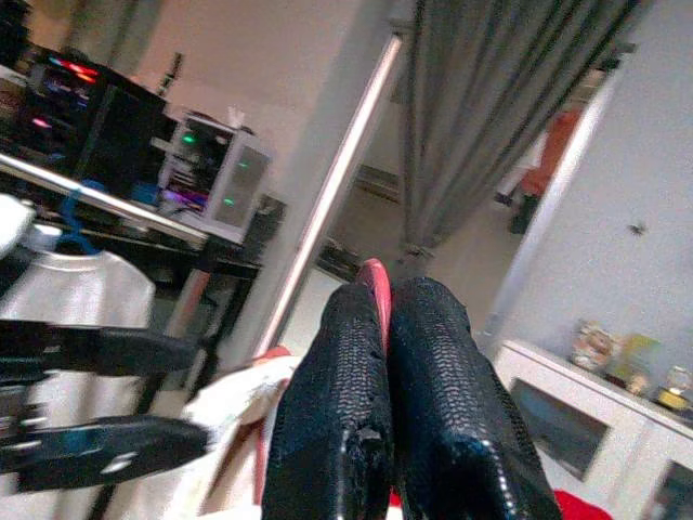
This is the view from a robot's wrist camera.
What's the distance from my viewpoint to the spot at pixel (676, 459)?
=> 96.7 centimeters
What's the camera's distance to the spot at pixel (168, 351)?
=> 25.9 centimeters
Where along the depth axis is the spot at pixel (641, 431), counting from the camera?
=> 100.4 centimeters
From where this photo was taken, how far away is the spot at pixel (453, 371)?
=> 6.1 centimeters
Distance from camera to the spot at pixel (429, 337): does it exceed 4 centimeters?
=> yes
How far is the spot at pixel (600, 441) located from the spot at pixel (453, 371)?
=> 121.3 centimeters
